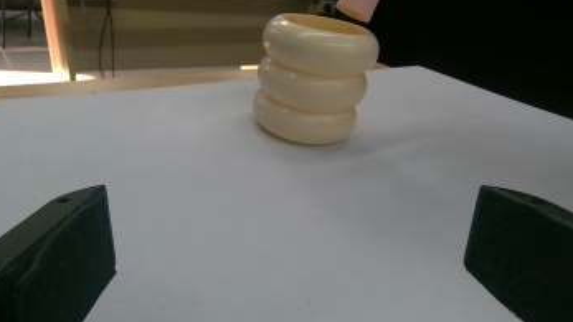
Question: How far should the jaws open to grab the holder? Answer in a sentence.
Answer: That'd be about 9.6 centimeters.

